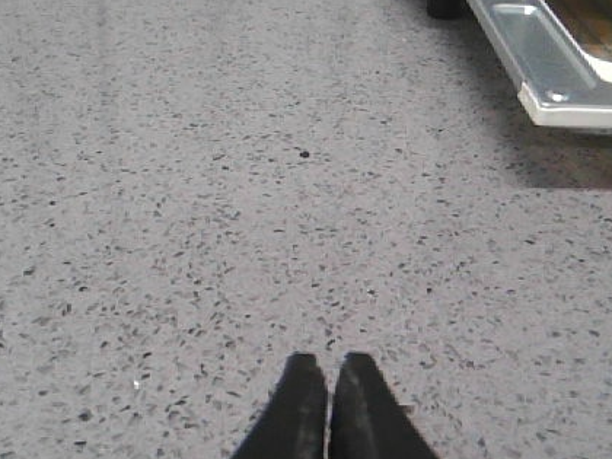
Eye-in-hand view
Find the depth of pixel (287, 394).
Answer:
Maybe 9.7 centimeters.
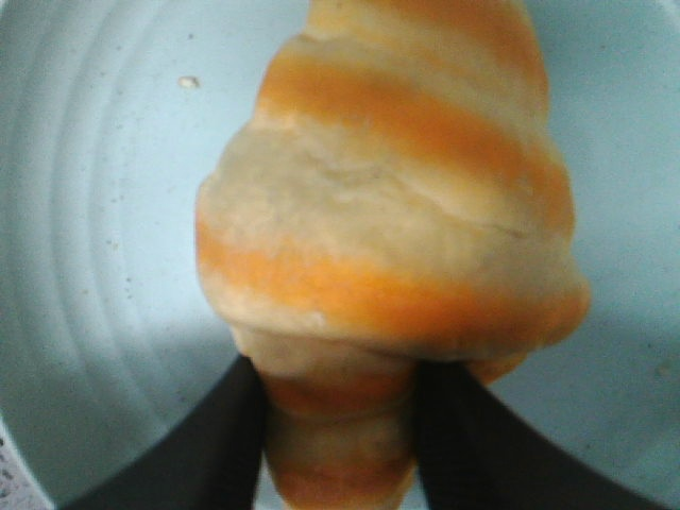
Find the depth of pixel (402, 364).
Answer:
Maybe 9.7 centimeters.
